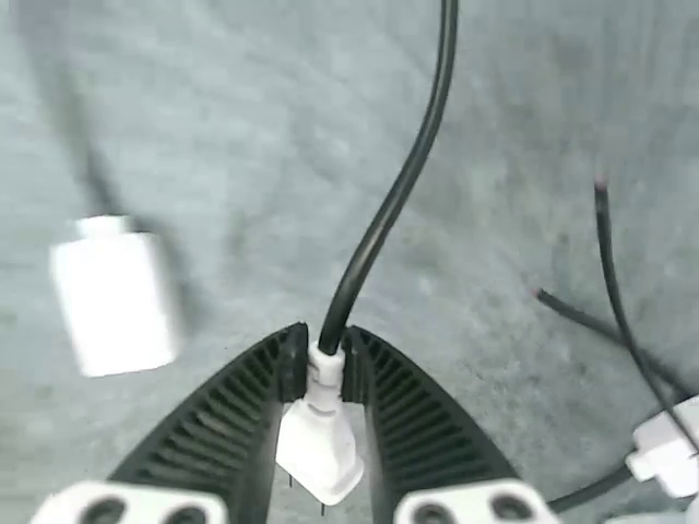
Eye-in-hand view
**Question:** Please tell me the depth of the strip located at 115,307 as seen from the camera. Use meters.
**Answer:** about 0.191 m

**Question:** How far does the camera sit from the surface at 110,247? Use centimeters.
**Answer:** about 18.4 cm

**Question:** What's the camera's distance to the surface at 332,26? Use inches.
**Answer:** about 6.5 in

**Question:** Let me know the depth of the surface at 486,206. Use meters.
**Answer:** about 0.183 m

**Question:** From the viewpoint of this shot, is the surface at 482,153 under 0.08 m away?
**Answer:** no

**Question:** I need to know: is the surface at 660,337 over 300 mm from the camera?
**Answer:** no

